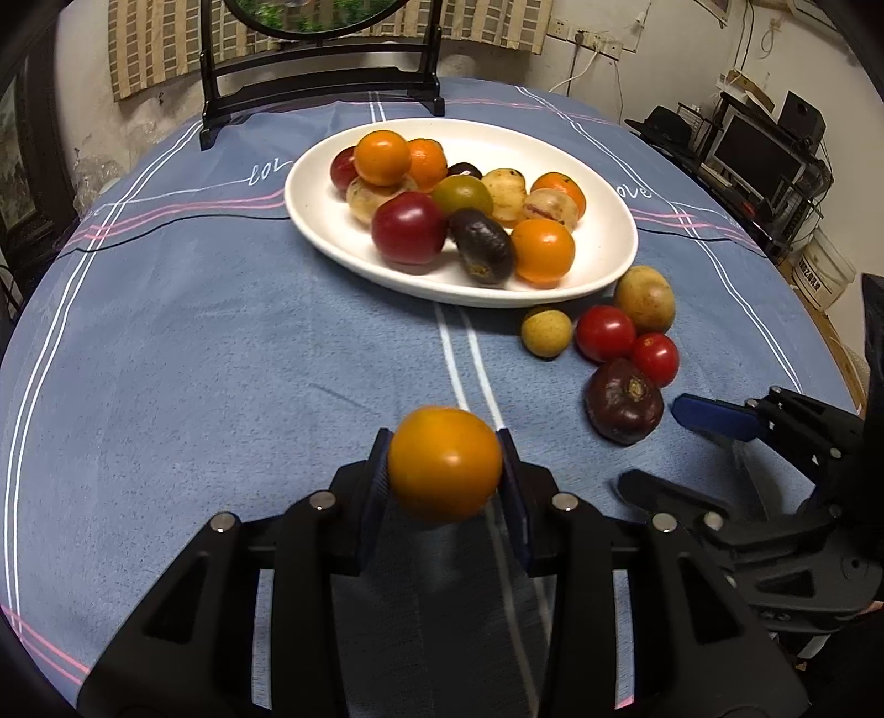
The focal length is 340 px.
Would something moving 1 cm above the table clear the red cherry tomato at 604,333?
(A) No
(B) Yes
(A)
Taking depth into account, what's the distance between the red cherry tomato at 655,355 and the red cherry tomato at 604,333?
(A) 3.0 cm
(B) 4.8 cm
(A)
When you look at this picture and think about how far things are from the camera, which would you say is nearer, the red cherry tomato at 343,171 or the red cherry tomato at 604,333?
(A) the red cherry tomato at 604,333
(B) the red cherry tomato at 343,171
(A)
